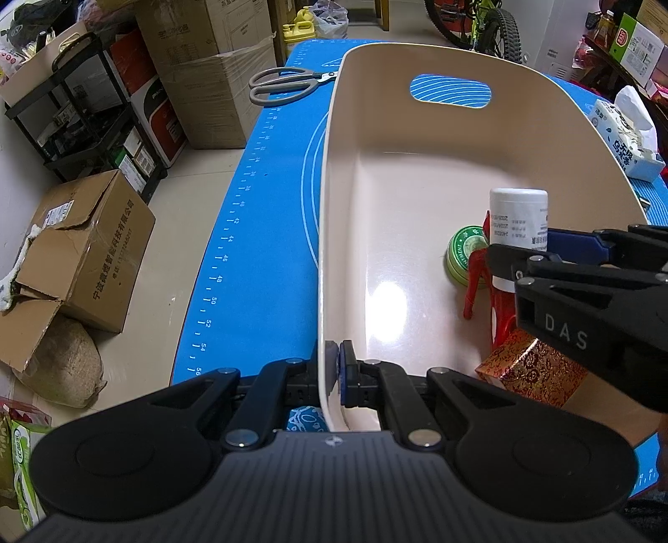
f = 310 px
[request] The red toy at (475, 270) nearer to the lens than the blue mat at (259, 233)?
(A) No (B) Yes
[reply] (B) Yes
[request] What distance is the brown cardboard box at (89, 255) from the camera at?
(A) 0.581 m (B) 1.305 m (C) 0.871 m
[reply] (A) 0.581 m
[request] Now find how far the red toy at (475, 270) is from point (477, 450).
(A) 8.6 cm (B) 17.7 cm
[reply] (B) 17.7 cm
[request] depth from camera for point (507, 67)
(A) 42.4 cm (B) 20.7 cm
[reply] (B) 20.7 cm
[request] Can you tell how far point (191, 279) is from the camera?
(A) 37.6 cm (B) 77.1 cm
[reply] (B) 77.1 cm
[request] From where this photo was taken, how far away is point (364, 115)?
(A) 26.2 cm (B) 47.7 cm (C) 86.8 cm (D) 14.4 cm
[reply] (A) 26.2 cm
